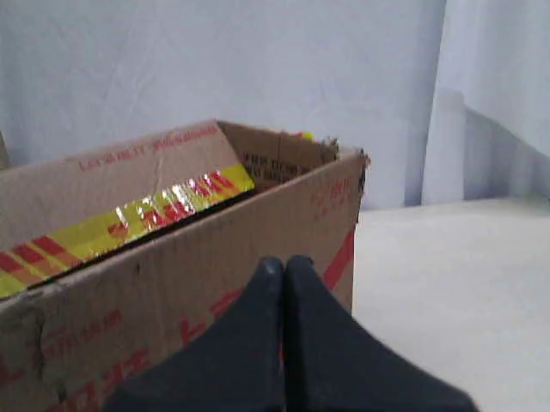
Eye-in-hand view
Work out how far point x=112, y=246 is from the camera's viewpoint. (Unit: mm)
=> around 345 mm
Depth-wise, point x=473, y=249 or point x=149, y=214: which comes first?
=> point x=149, y=214
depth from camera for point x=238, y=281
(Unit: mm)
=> around 277 mm
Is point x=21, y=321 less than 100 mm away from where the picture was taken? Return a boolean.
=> false
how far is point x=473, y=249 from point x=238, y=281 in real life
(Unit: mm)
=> around 455 mm
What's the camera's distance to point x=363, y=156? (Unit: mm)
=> around 357 mm
